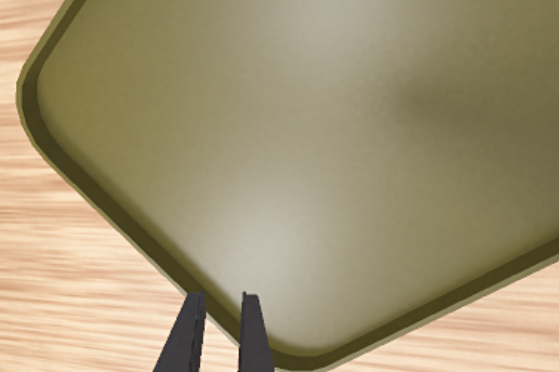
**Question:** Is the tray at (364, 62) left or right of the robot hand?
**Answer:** right

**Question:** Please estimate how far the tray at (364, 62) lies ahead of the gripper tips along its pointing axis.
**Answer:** approximately 10.6 cm

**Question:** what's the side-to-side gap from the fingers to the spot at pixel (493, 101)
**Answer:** 9.2 cm to the right

